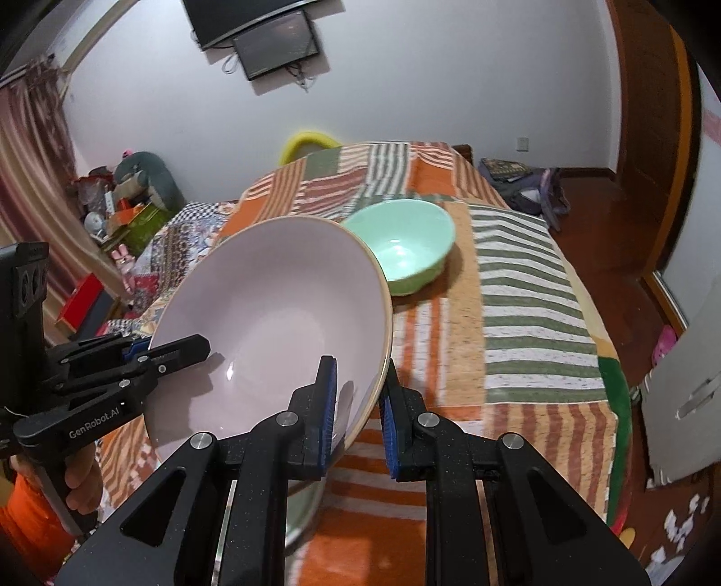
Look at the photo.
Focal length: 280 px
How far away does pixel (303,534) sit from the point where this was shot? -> ~15.9 cm.
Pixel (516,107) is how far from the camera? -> ~110.3 cm.
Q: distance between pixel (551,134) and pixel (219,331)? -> ~198.7 cm.
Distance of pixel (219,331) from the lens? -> ~18.0 cm.
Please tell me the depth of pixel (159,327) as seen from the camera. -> ~16.0 cm.
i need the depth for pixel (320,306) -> ~16.5 cm.
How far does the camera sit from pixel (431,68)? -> ~101.9 cm.
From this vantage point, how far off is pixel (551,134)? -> ~117.8 cm.
